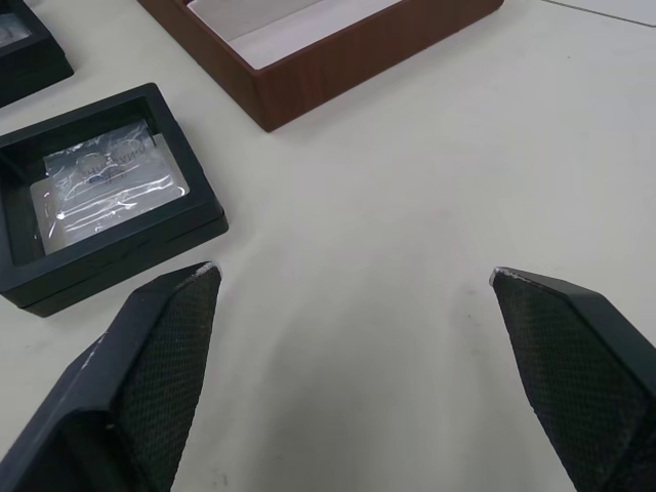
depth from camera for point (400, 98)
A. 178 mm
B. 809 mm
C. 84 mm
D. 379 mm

A.

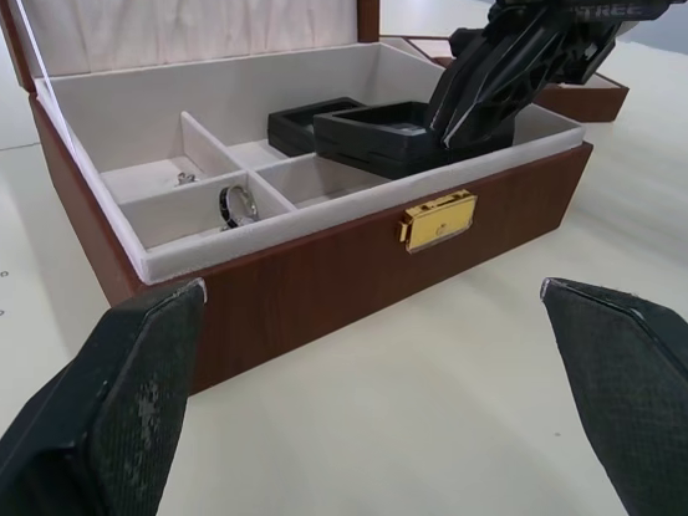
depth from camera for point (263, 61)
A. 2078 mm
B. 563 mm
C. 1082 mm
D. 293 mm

D.

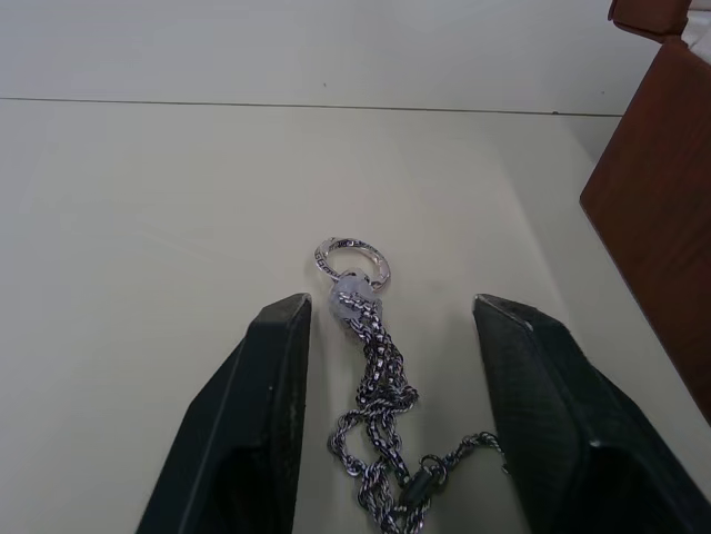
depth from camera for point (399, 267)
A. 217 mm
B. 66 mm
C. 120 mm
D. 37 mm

C.

